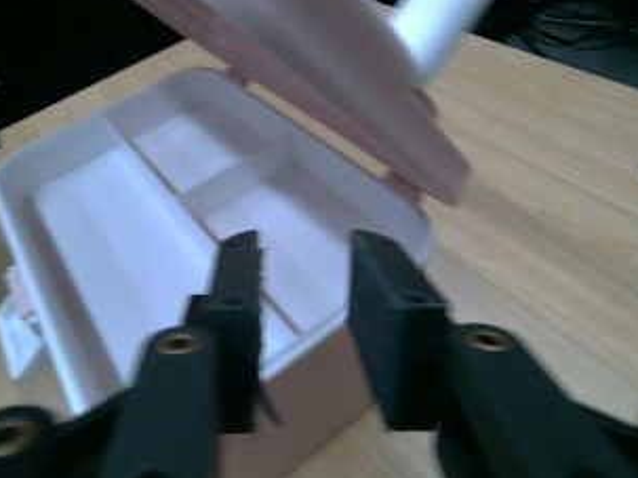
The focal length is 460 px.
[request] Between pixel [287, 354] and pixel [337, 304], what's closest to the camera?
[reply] pixel [287, 354]
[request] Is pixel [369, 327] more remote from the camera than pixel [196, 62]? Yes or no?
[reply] no
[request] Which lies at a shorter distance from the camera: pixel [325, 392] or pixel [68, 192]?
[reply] pixel [325, 392]
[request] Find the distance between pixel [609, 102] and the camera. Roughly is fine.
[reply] around 441 mm
